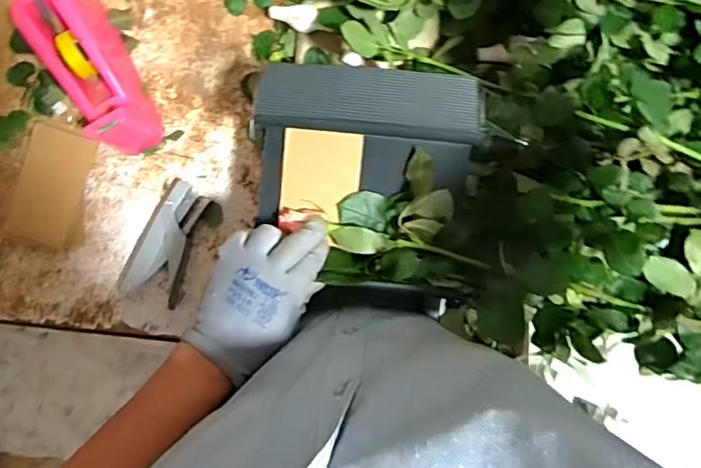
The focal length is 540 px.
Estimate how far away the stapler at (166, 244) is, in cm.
66.0
